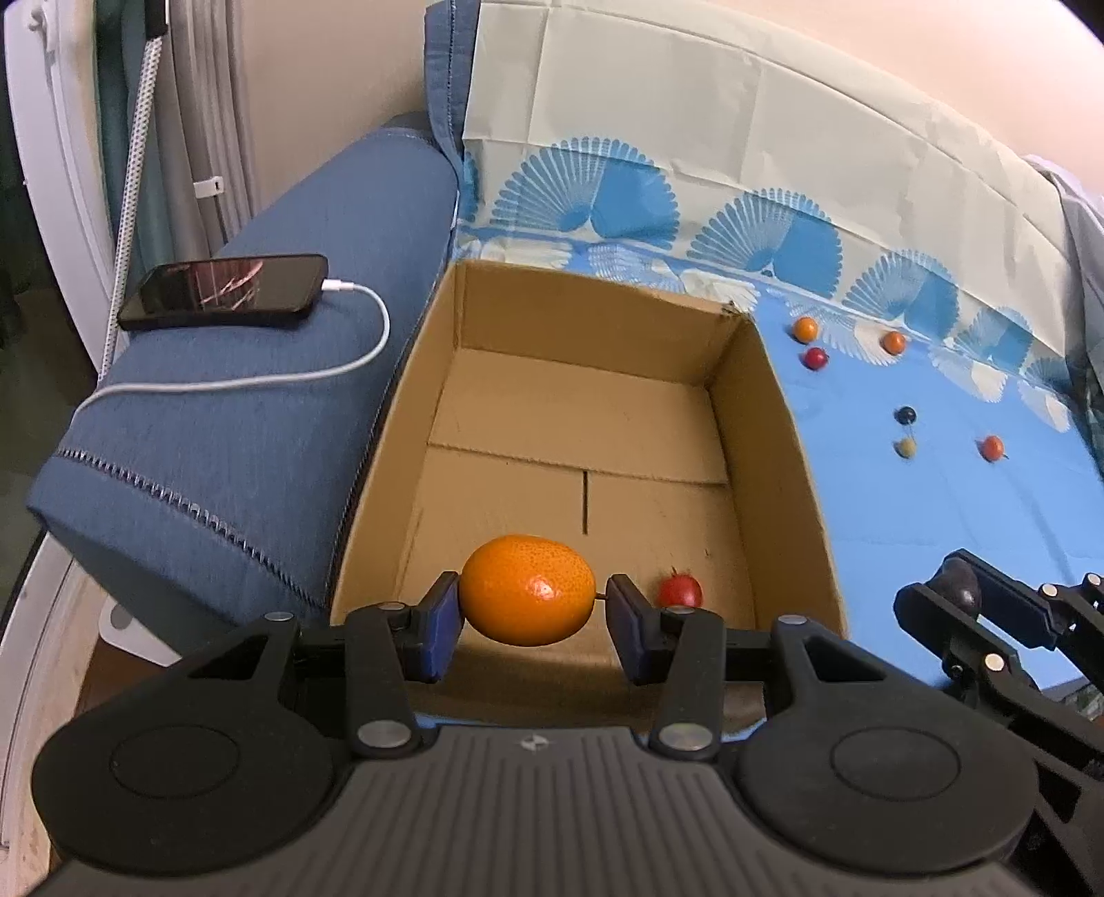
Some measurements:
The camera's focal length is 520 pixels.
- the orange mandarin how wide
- 1.5 in
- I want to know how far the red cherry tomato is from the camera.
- 13.3 in
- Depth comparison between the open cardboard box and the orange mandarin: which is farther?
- The open cardboard box
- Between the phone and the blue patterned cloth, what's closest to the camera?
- The phone
